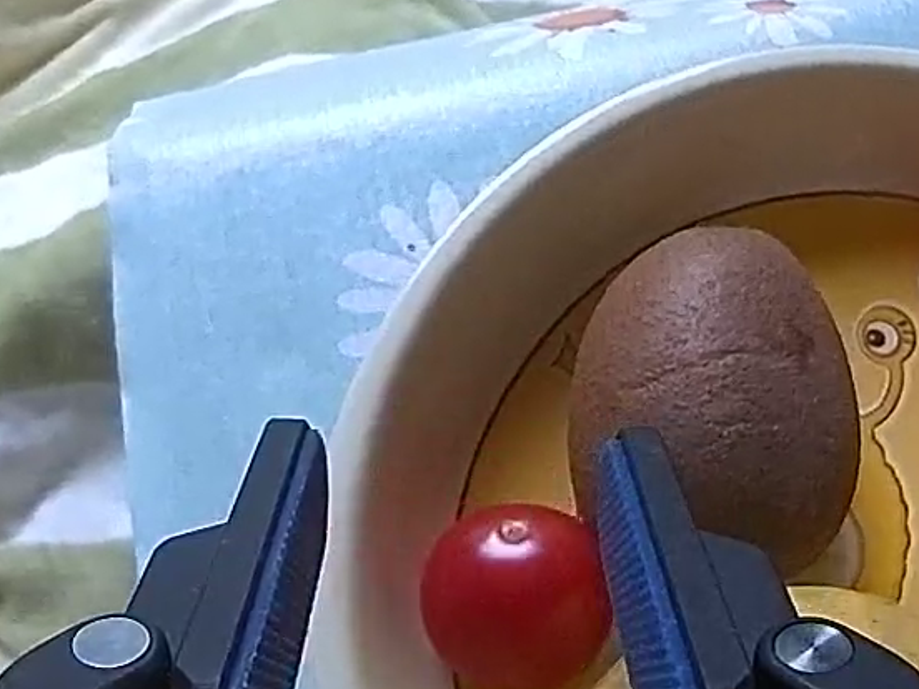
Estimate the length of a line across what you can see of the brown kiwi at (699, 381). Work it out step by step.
Physical size ≈ 4.8 cm
Opposite edges: (578, 347), (857, 426)
Size in pixels = √((857 − 578)² + (426 − 347)²) = 290 px
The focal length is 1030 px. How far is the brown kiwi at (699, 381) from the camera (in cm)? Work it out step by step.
Depth = focal length × physical size / size in pixels = 1030 × 4.8 / 290 = 17.0 cm
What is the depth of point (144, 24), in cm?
49.3
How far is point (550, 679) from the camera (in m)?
0.151
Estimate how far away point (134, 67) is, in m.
0.472
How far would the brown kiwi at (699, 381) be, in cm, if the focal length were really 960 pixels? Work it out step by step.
Depth = focal length × physical size / size in pixels = 960 × 4.8 / 290 = 15.9 cm
